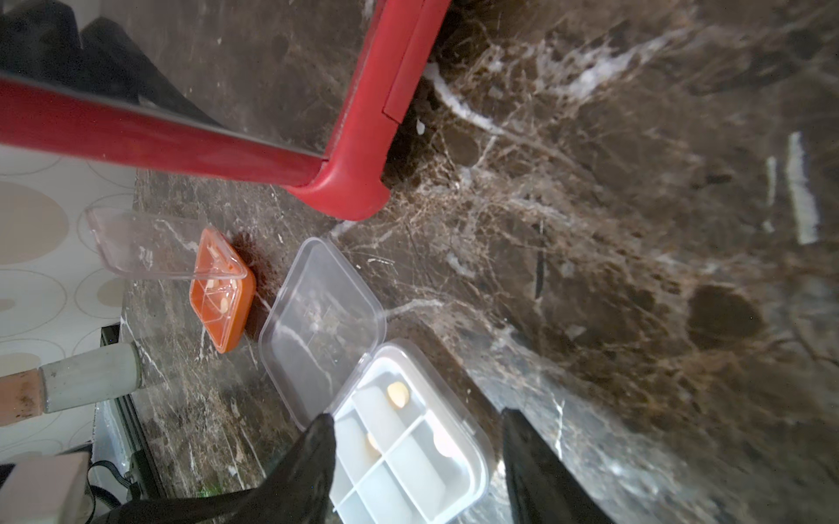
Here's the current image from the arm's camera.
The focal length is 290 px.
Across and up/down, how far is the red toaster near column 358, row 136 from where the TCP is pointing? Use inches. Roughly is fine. 1 inch to the left, then 3 inches up
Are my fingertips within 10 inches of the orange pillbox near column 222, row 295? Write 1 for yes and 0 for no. 1
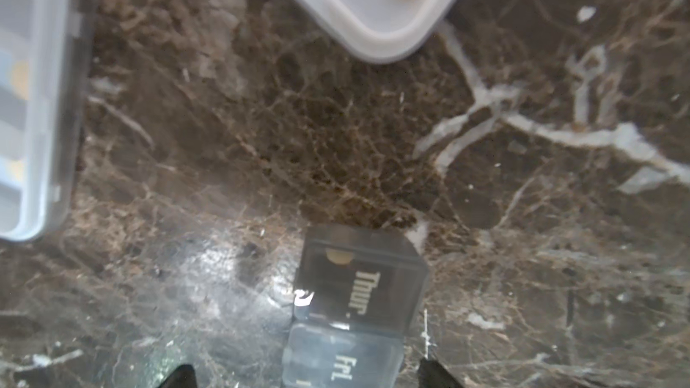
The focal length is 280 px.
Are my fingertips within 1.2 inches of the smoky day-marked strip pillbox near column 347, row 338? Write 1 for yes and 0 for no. 1
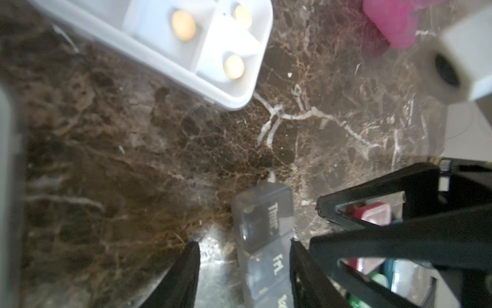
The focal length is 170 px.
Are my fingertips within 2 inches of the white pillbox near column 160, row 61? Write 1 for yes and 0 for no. 0
